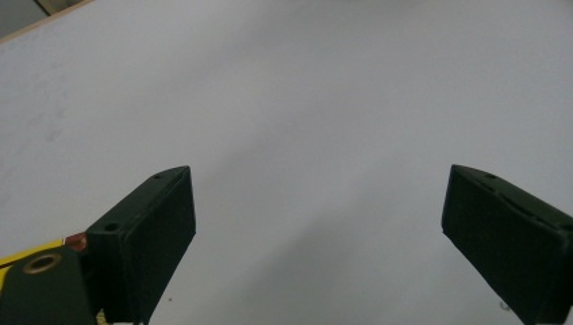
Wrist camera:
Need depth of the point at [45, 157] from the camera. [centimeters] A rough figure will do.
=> Around 21 cm
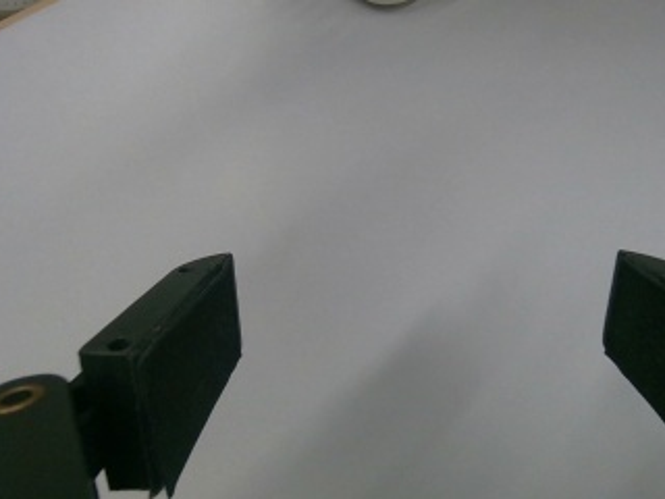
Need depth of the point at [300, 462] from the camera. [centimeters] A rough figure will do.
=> Around 14 cm
